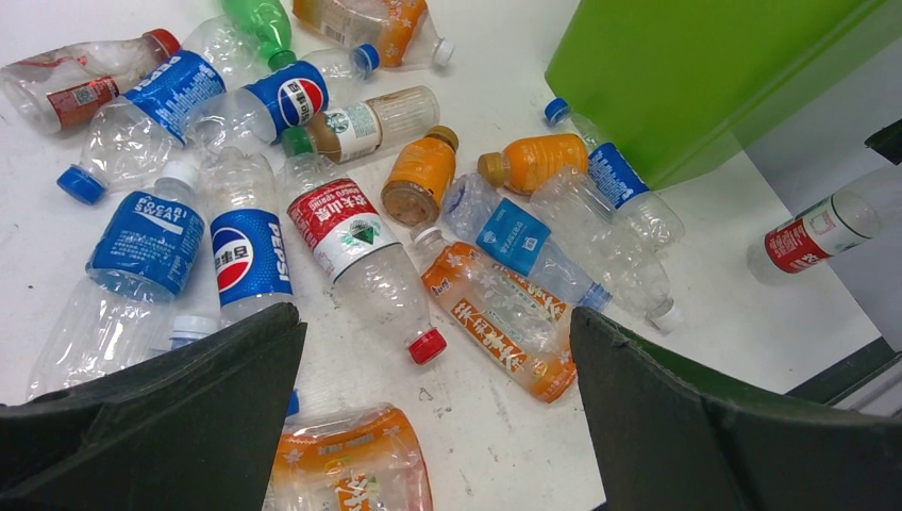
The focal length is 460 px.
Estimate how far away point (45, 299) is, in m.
0.361
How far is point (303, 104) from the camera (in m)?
0.465
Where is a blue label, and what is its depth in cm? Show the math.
Position in the image: (249, 249)
Edges: (214, 260), (283, 248)
Size in pixels = √((283 − 214)² + (260 − 248)²) = 70 px
Physical size ≈ 5.4 cm
Distance from the camera = focal length × physical size / size in pixels = 460 × 5.4 / 70 = 35.5 cm
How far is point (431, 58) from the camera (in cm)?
58.9
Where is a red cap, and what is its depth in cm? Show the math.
Position in the image: (427, 346)
Edges: (413, 357), (442, 336)
Size in pixels = √((442 − 413)² + (357 − 336)²) = 36 px
Physical size ≈ 3.1 cm
Distance from the camera = focal length × physical size / size in pixels = 460 × 3.1 / 36 = 39.6 cm
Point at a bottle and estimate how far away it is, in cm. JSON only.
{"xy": [67, 80], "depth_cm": 39.2}
